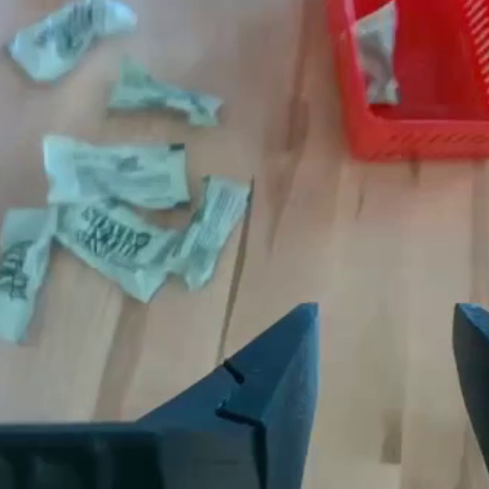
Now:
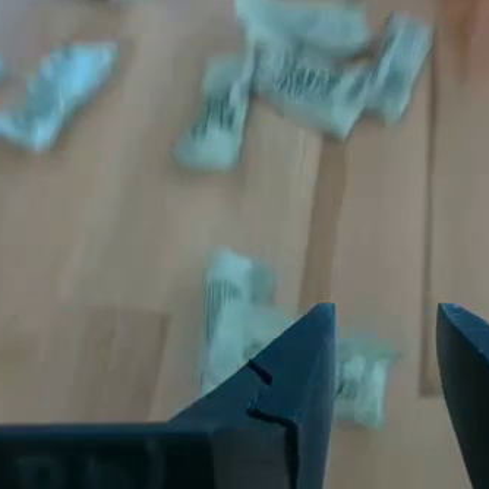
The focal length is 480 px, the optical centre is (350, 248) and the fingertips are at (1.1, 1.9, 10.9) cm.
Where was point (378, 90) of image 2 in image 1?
[183, 258]
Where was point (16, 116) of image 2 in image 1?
out of view
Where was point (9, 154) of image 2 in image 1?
out of view
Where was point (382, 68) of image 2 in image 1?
[190, 235]
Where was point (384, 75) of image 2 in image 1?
[190, 244]
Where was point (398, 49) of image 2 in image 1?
[209, 216]
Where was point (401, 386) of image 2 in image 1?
out of view
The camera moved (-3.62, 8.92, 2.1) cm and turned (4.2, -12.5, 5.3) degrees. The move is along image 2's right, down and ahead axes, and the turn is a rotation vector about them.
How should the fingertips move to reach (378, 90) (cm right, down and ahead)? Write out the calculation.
In image 1: (183, 258)
Lens distortion: small
Corrected for the turn = (183, 258) rotated by (-4.2, 12.5, -5.3) degrees = (296, 302)
Parallax in y = 302 - 90 = 212 px
Pixels from centre = 302 - 248 = 54 px
Depth = (focal length * move down - pixels from centre * move ahead) / parallax = (480 * 8.92 - 54 * 2.1) / 212 = (4281.6 - 113.4) / 212 = 4168.2 / 212 = 19.7 cm
Right of the camera = (x - centre x) * depth / focal length = (378 - 350) * 19.7 / 480 = 1.1 cm
Down from the camera = (y - centre y) * depth / focal length = (90 - 248) * 19.7 / 480 = -6.5 cm
Offset = (right, down, depth) - fingertips = (1.1, -6.5, 19.7) - (1.1, 1.9, 10.9) = (0.0, -8.4, 8.8) cm
Between the fingers? no
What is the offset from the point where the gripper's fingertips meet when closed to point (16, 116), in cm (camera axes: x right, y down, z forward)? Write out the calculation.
In image 1: out of view, so can't triangulate
Depth ~ 18.6 cm
Right of the camera ~ -13.1 cm
Down from the camera ~ -5.2 cm
Offset = (right, down, depth) - fingertips = (-13.1, -5.2, 18.6) - (1.1, 1.9, 10.9) = (-14.2, -7.1, 7.7) cm
Between the fingers? no
